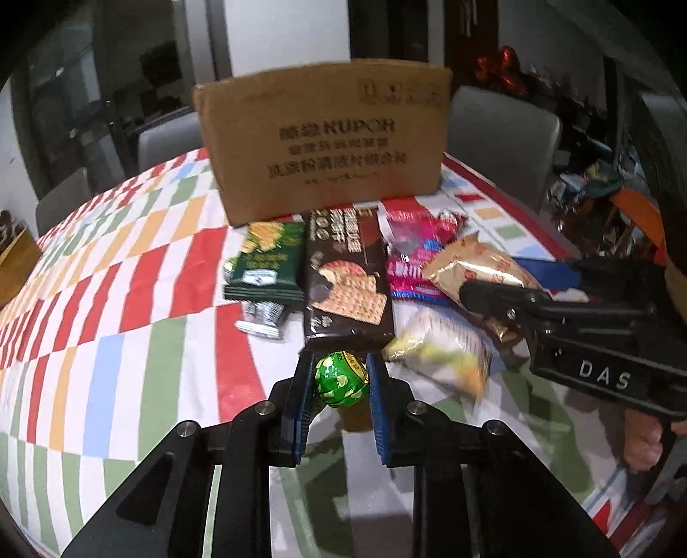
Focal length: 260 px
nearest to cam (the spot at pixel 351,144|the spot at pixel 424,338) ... The spot at pixel 424,338.
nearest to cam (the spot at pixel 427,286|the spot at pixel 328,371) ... The spot at pixel 328,371.
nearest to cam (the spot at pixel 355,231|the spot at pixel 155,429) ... The spot at pixel 155,429.
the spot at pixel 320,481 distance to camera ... 10.6 centimeters.
